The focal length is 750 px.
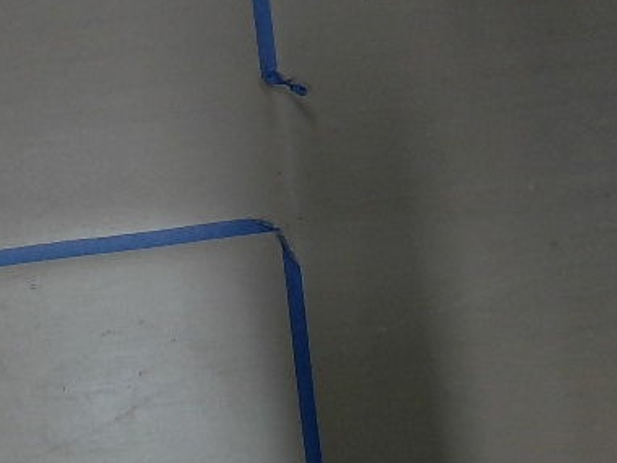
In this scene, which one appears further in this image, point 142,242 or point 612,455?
point 612,455

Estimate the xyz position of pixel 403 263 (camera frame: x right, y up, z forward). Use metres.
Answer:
(0.057, -0.020, 0.466)

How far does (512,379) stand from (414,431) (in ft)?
0.224

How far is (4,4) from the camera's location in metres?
0.428

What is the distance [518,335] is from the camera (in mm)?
477

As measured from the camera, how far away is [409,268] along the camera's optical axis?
0.467 meters

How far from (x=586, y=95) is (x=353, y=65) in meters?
0.140

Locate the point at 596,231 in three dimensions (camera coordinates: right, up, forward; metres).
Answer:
(0.174, 0.000, 0.475)

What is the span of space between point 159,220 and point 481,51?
8.43 inches

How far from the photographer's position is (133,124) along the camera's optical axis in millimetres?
442

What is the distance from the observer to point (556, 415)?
1.589 feet

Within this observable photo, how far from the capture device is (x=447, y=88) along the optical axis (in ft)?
1.504

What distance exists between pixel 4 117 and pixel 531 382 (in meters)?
0.360

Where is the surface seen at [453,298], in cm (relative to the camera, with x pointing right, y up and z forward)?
(8.8, -4.1, 47.1)

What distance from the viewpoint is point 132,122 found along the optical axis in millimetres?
442

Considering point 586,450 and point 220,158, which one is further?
point 586,450

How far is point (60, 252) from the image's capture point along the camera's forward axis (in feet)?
1.460

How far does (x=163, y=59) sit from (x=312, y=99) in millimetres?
91

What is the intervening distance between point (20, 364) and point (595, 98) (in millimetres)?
382

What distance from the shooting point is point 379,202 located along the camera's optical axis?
0.461 metres
